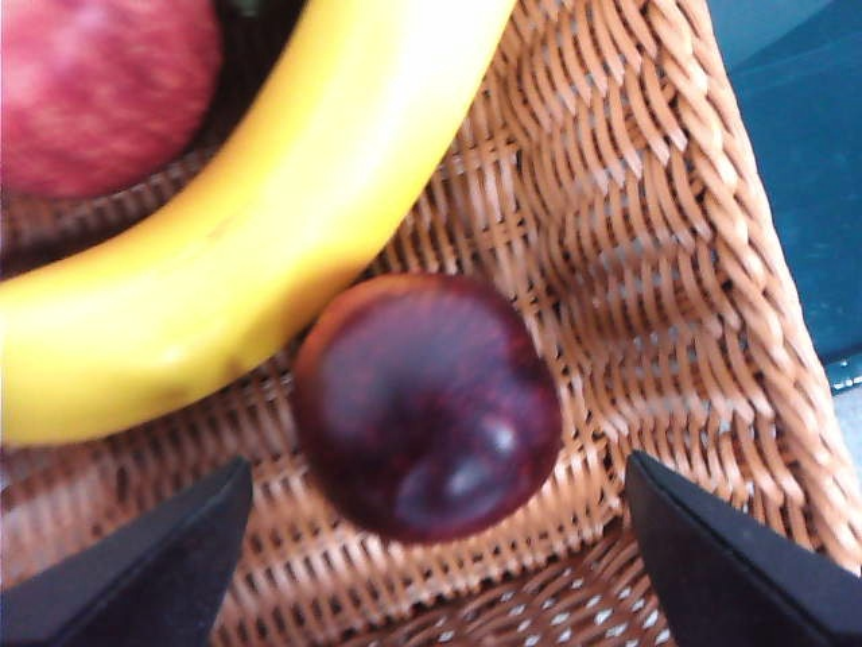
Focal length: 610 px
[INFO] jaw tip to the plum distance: 1.8 cm
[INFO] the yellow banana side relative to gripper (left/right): Left
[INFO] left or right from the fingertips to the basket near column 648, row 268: Right
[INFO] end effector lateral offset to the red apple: 6.4 cm left
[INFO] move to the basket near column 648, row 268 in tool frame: 4.9 cm right; 3.2 cm up; 3.8 cm forward
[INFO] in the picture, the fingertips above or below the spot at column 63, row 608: Above
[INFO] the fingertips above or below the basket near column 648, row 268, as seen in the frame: Below
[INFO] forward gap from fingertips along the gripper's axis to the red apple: 1.8 cm
